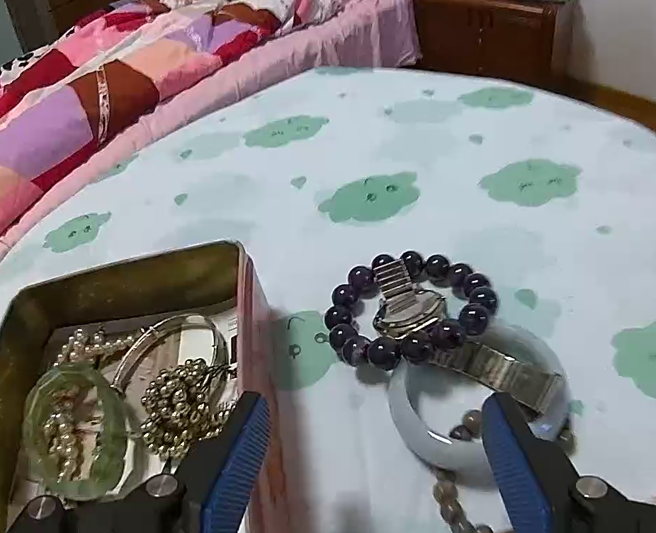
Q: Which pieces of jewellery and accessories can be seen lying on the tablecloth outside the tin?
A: Dark beaded bracelet, metal watch, pale bangle, brownish bead string
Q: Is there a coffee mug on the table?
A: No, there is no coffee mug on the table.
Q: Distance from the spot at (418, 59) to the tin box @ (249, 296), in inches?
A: 62.5 in
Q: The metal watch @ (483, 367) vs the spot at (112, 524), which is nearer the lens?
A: the spot at (112, 524)
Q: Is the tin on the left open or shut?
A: Open
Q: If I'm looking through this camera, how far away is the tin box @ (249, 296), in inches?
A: 7.3 in
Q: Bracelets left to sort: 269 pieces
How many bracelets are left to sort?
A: There are 269 pieces left to sort.
